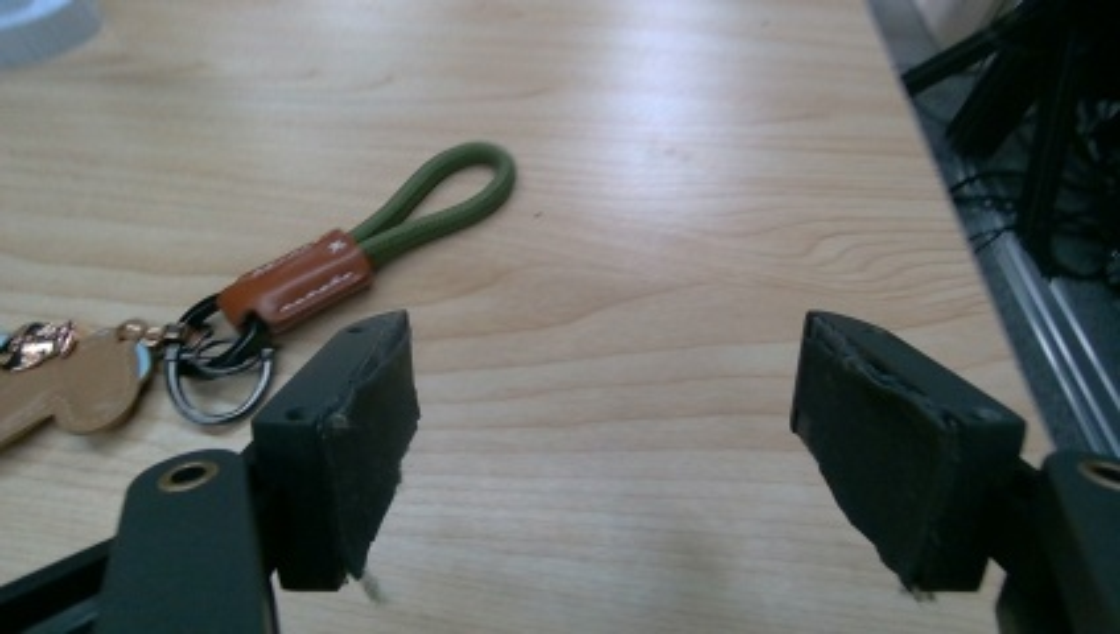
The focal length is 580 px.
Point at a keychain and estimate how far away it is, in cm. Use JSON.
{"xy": [75, 376], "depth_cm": 14.9}
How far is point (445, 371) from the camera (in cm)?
15.7
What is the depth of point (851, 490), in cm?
8.3
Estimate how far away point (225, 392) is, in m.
0.152
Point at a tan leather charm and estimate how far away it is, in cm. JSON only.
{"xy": [323, 270], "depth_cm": 16.2}
